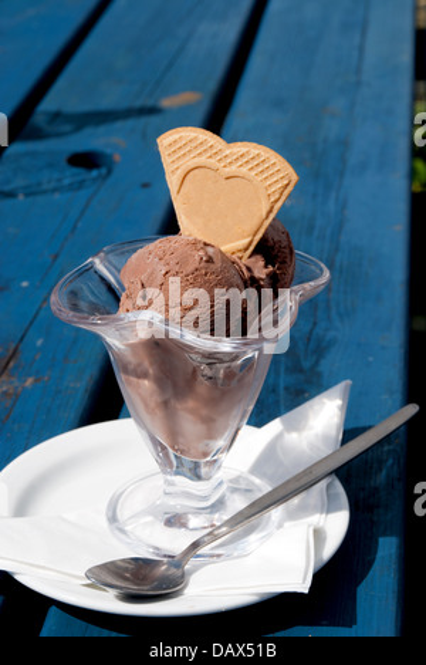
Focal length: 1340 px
For the sundae glass seen at [182, 405] versus the glass base seen at [186, 523], the larger object is the sundae glass.
In reality, the heart-shaped wafer cookie seen at [223, 188] is fifty-six millimetres wide.
The estimate for the length of the spoon handle seen at [303, 480] is one hundred fifteen millimetres.
Along its longest axis, the chocolate ice cream scoop seen at [181, 282] measures forty-seven millimetres.
